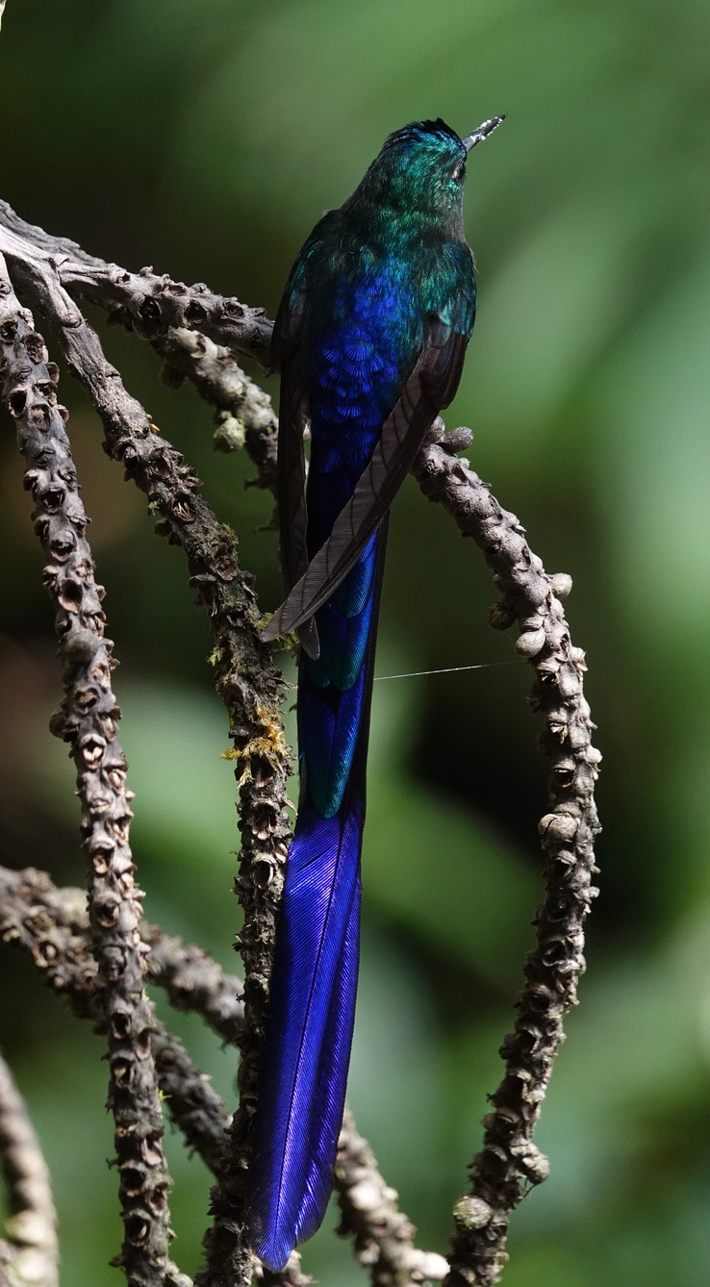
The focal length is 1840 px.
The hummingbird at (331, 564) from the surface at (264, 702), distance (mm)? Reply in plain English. The hummingbird at (331, 564) and the surface at (264, 702) sit about 22 millimetres from each other.
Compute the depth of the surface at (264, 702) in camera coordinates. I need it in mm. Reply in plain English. The distance between the camera and the surface at (264, 702) comes out to 233 millimetres.
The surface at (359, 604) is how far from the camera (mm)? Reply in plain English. Looking through the camera, the surface at (359, 604) is about 258 millimetres away.
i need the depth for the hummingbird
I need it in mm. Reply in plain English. The distance between the camera and the hummingbird comes out to 243 millimetres.
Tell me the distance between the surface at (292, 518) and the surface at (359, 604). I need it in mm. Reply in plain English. The segment joining the surface at (292, 518) and the surface at (359, 604) has a length of 15 millimetres.
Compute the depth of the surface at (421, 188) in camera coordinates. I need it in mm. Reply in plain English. The z-distance from the camera to the surface at (421, 188) is 279 millimetres.
